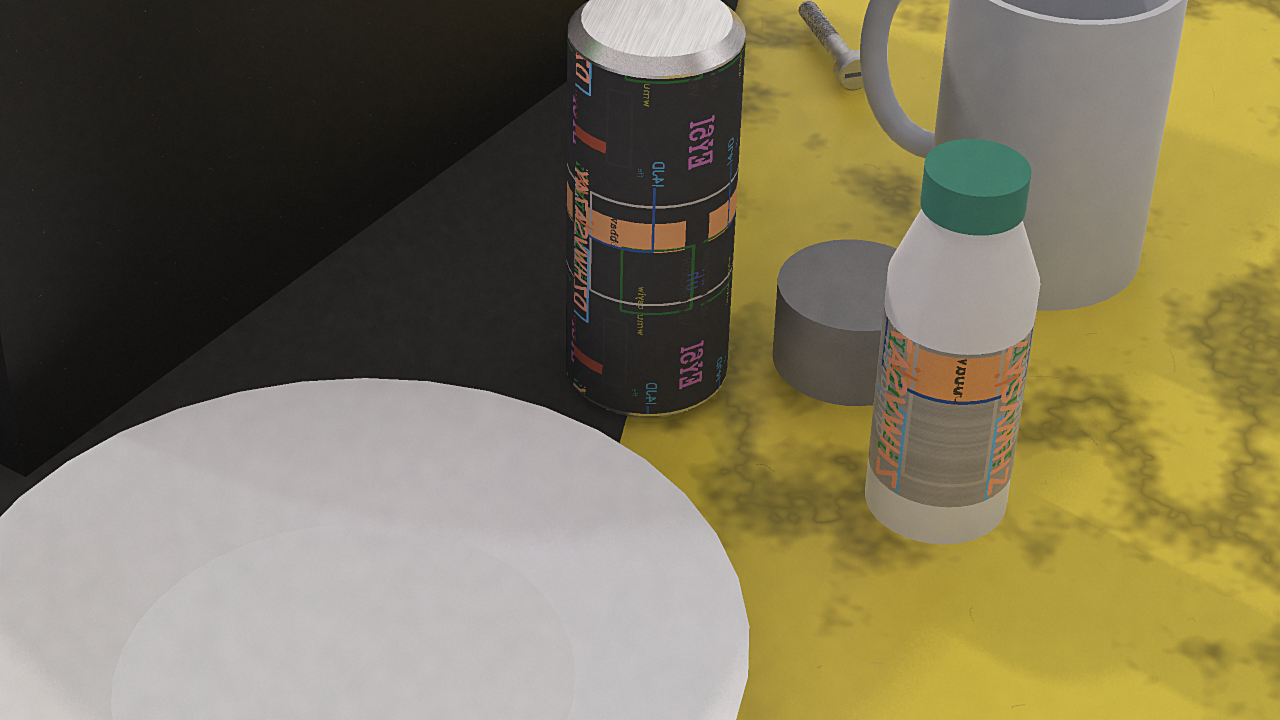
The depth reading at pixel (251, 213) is 79.1 cm.
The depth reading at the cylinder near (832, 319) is 76.6 cm.
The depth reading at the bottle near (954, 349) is 68.3 cm.
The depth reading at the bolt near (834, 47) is 94.5 cm.
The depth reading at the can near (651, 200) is 71.4 cm.
